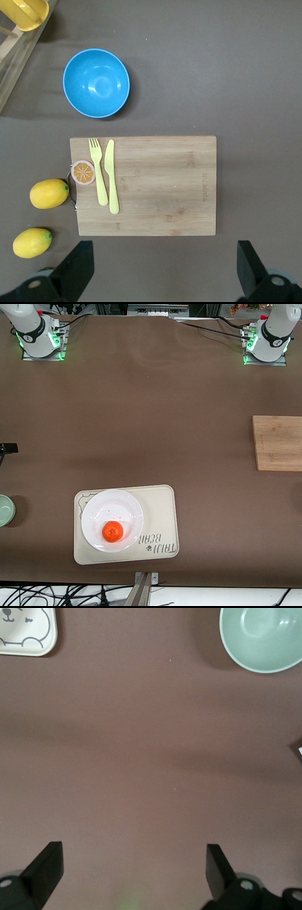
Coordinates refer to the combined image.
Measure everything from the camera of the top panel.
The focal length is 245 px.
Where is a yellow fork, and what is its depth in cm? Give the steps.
Location: (98, 170)
Edge pixels: (93, 137), (104, 205)
Size in pixels = sqrt((104 - 93)**2 + (205 - 137)**2) = 69 px
Real size ~ 15.8 cm
Depth = focal length * real size / size in pixels = 245 * 15.8 / 69 = 56.1 cm
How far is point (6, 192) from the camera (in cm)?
58.3
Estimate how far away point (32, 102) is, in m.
0.547
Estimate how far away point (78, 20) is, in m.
0.518
